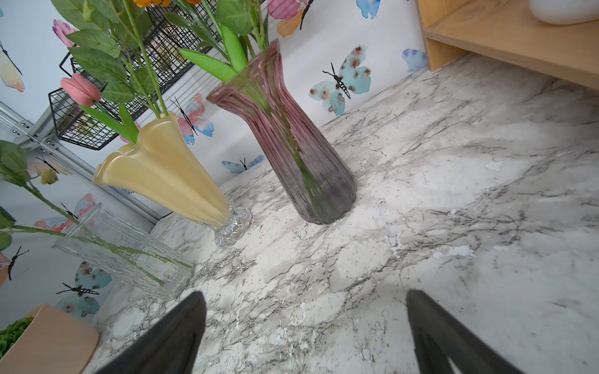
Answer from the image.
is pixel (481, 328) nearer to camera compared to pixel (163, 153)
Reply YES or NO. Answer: YES
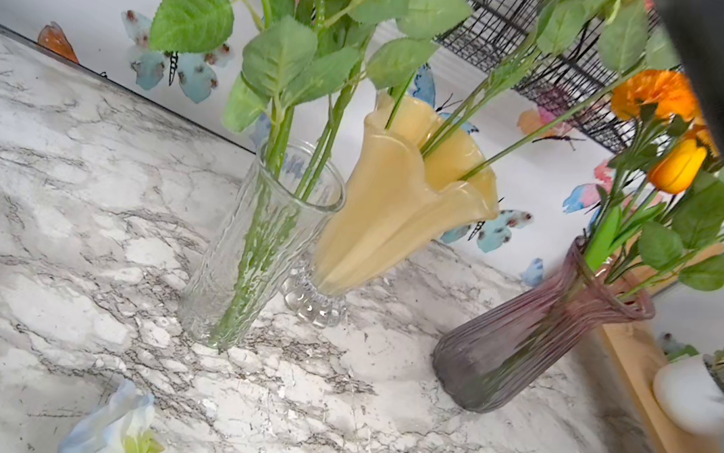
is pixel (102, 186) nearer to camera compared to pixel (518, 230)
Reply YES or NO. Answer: YES
